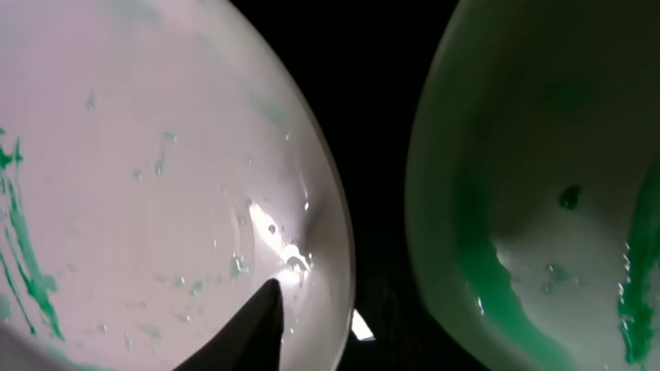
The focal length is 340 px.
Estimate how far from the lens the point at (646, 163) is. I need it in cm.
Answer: 7.9 centimeters
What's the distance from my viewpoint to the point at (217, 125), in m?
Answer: 0.101 meters
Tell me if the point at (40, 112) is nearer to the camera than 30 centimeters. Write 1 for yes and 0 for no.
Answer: 1
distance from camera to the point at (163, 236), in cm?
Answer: 11.8 centimeters
